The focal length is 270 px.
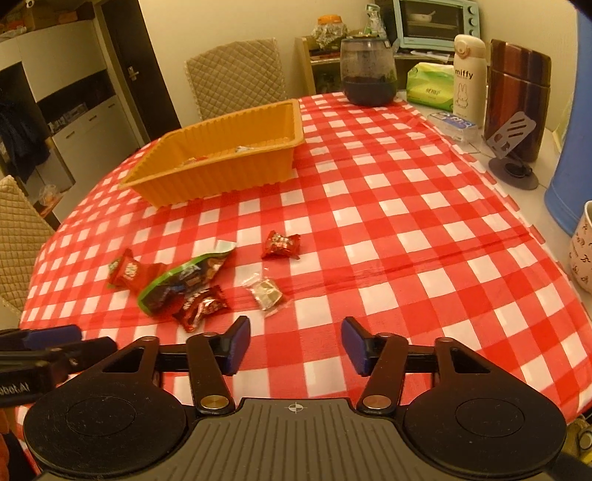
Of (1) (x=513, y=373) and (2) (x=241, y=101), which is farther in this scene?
(2) (x=241, y=101)

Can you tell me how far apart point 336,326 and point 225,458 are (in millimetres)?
179

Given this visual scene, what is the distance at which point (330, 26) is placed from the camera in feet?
3.015

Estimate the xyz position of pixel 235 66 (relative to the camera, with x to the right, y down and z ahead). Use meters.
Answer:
(-0.270, -0.848, 1.007)

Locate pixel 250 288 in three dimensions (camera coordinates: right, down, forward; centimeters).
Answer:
(-4.0, 2.9, 24.5)

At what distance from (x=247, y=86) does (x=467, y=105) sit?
100.0 cm

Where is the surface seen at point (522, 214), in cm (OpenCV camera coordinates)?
(27.4, -5.0, 24.8)

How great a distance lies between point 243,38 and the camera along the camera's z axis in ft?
3.478

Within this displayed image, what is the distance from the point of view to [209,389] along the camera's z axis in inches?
2.42

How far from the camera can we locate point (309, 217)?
1.009 ft

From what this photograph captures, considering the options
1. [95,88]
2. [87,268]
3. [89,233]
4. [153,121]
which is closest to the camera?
[87,268]

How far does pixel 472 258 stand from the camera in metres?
0.226

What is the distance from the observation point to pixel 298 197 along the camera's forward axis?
0.338 meters

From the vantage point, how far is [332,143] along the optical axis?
424 mm

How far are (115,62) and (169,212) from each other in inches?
128.42

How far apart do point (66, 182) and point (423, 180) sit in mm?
2558

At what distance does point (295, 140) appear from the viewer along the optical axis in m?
0.306

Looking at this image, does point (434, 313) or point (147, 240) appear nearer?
point (434, 313)

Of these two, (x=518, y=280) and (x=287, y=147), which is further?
(x=287, y=147)

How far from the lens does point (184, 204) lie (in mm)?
382

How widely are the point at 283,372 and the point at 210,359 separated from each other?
0.130 metres

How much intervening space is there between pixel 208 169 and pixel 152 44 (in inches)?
54.45

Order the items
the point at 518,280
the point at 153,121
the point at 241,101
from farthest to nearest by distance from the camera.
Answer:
the point at 153,121
the point at 241,101
the point at 518,280
